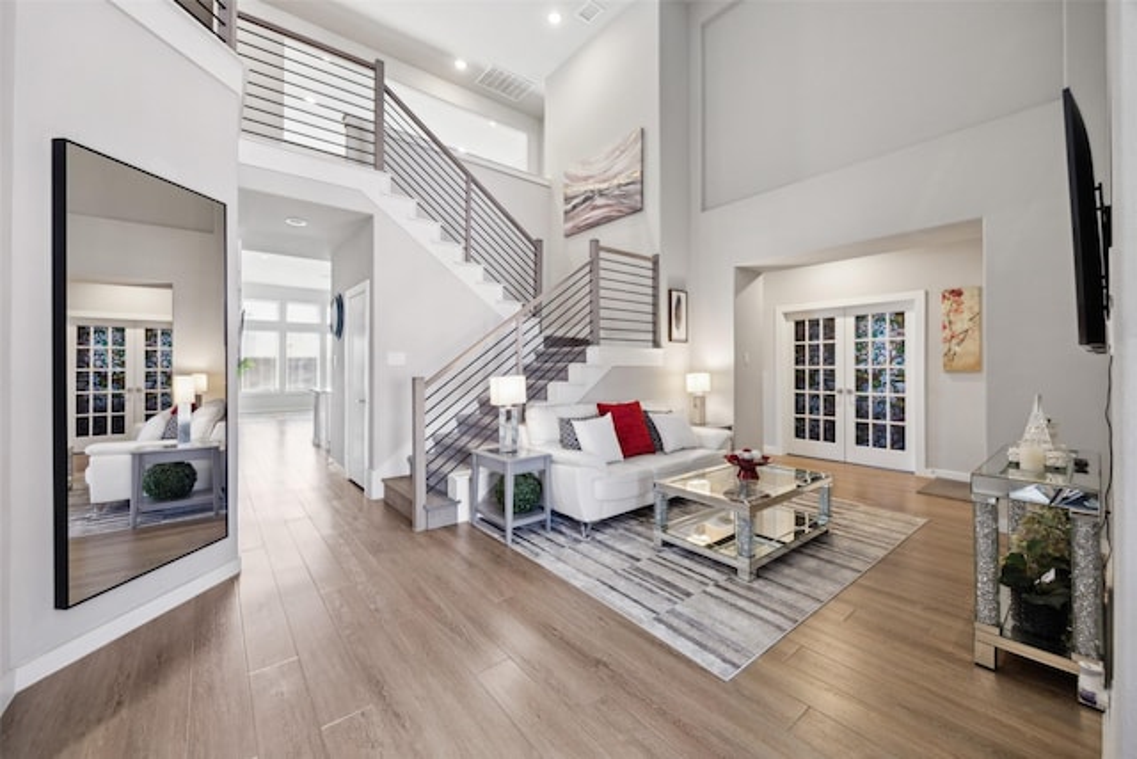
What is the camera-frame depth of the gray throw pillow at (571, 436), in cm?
384.6
